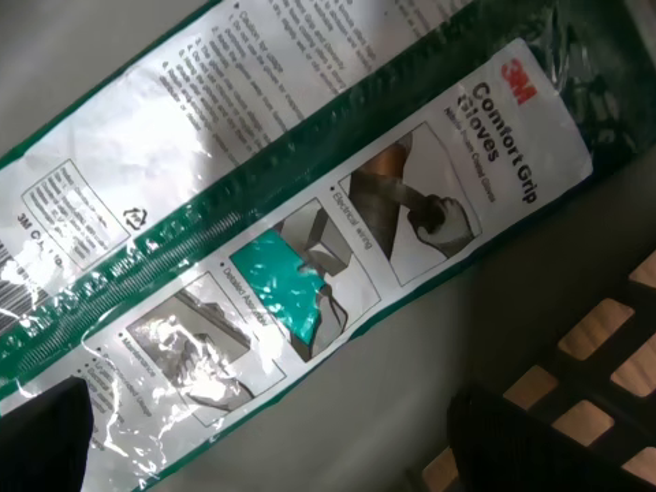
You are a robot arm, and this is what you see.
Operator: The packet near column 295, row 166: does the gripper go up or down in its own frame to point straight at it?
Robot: up
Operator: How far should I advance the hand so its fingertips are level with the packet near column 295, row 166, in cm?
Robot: 8.7 centimetres
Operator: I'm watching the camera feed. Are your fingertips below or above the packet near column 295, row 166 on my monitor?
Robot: below
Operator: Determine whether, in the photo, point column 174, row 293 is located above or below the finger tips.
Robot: above
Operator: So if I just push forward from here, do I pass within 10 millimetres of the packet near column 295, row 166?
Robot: no
